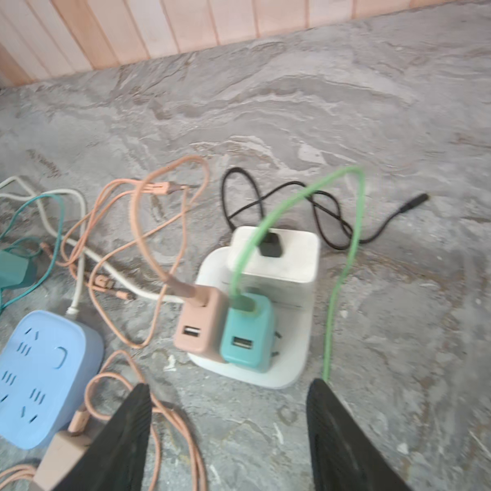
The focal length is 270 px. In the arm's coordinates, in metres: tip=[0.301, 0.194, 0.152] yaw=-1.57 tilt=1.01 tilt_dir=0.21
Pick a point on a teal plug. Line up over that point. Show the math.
Teal plug: pixel (246, 340)
Going straight down, the gripper lands at: (276, 400)
Gap right in the picture ≈ -0.004 m
Gap up in the picture ≈ 0.029 m
Picture right, in the arm's axes = (cos(yaw), sin(yaw)) = (cos(-1.57), sin(-1.57)) = (0.001, -1.000)
Picture up, in the arm's axes = (-sin(yaw), cos(yaw)) = (1.000, 0.001)
Move = gap right * picture right + gap up * picture up = -0.004 * (0.001, -1.000) + 0.029 * (1.000, 0.001) = (0.029, 0.004) m
Goal = tip + move = (0.301, 0.194) + (0.029, 0.004) = (0.330, 0.198) m
Distance to move = sqrt(0.029^2 + 0.004^2) = 0.029 m
Lined up before moving (within 0.02 m)? 0.029 >= 0.02, so no
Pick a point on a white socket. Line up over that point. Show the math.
White socket: pixel (295, 340)
Going straight down, the gripper lands at: (276, 400)
Gap right in the picture ≈ 0.021 m
Gap up in the picture ≈ 0.036 m
Picture right, in the arm's axes = (cos(yaw), sin(yaw)) = (cos(-1.57), sin(-1.57)) = (0.001, -1.000)
Picture up, in the arm's axes = (-sin(yaw), cos(yaw)) = (1.000, 0.001)
Move = gap right * picture right + gap up * picture up = 0.021 * (0.001, -1.000) + 0.036 * (1.000, 0.001) = (0.036, -0.021) m
Goal = tip + move = (0.301, 0.194) + (0.036, -0.021) = (0.337, 0.173) m
Distance to move = sqrt(0.036^2 + (-0.021)^2) = 0.042 m
Lined up before moving (within 0.02 m)? 0.042 >= 0.02, so no
